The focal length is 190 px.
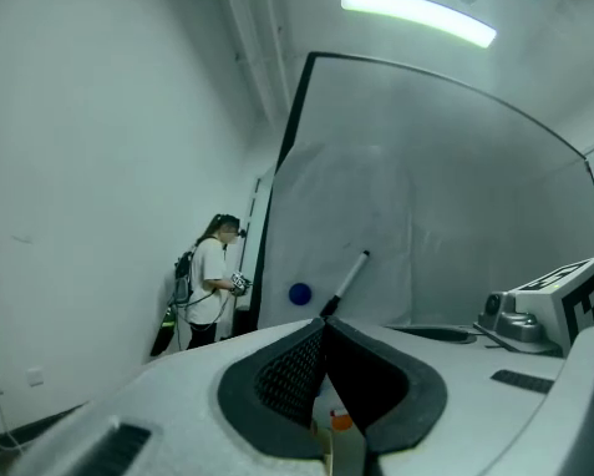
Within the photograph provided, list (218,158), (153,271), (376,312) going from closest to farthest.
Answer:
1. (376,312)
2. (153,271)
3. (218,158)

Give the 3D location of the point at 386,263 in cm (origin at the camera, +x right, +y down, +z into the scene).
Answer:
(12.4, 3.7, 24.4)

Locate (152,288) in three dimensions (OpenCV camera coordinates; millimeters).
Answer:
(-1210, 432, 1381)

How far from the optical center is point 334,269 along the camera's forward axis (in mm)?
252

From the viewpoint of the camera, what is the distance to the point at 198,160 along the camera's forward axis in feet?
5.677

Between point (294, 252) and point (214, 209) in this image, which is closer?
point (294, 252)

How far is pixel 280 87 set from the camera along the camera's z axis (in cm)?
207.3

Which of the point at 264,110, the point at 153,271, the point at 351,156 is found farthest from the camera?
the point at 264,110

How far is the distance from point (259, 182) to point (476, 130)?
96.42 inches

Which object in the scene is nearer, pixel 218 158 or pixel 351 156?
pixel 351 156

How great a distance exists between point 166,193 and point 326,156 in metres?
1.662

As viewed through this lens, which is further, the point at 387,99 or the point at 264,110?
the point at 264,110

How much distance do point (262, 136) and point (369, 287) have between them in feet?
9.576

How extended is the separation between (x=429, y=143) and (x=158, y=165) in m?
1.744

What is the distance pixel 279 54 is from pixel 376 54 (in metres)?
1.074

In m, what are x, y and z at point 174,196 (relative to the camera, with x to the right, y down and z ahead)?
(-1.096, -0.356, 1.527)

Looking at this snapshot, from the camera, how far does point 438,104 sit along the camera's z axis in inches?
11.25

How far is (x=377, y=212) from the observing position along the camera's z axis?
0.254 meters

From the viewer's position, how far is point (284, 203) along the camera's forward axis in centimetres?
27.2

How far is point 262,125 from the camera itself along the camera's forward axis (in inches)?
104.08

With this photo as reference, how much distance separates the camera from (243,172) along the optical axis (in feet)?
8.303

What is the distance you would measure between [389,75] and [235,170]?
242.1 centimetres

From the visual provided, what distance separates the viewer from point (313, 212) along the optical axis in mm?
267
